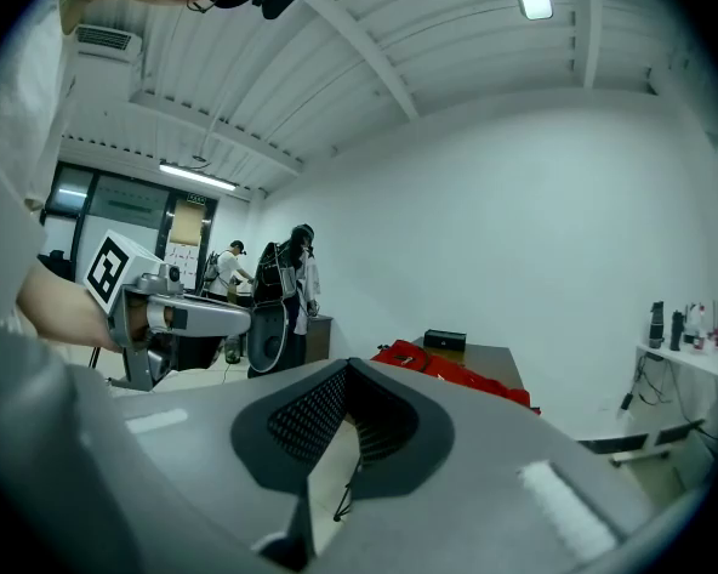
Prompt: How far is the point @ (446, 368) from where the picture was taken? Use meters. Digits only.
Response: 0.50

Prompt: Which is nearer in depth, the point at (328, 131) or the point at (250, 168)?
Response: point at (328, 131)

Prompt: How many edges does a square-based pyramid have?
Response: Eight edges.

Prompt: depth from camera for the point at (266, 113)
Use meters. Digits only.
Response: 1.53

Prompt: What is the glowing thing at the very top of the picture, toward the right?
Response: It is a ceiling light.

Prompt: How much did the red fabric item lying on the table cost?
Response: The photo can't show that.

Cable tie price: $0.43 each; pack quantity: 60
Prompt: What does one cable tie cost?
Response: One cable tie costs $0.43.

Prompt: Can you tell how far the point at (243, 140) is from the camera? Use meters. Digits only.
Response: 1.83

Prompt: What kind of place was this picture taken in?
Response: An indoor workroom with white walls.

